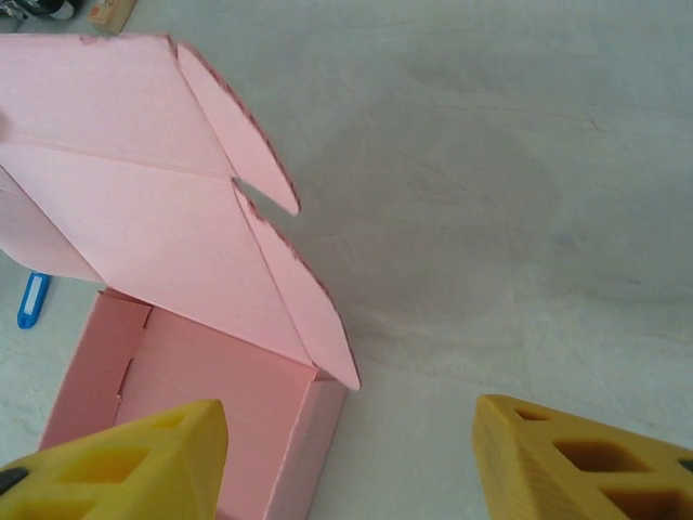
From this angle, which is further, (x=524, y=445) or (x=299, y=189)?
(x=299, y=189)

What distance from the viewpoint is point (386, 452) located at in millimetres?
208

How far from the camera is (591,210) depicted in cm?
19.9

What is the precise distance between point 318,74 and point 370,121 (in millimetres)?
56

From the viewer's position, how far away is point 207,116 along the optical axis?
0.10 m

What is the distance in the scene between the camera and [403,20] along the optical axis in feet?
0.87

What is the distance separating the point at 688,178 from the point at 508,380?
0.395 feet

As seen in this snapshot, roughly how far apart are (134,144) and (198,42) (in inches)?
10.01

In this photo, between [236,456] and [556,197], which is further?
[236,456]

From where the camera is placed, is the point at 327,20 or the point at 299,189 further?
the point at 327,20

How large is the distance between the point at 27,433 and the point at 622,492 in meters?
0.37

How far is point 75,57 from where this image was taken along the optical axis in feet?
0.34

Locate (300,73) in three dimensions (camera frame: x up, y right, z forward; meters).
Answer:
(0.127, -0.028, 0.285)

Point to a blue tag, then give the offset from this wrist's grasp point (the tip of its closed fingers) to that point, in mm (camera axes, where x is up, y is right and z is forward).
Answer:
(33, 303), offset (2, -240, 233)

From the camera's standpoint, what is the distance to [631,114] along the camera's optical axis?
0.664ft

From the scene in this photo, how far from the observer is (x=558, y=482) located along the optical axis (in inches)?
2.32

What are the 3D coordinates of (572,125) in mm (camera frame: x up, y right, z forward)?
(68, 116, 211)

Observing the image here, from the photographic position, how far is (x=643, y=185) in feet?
0.63
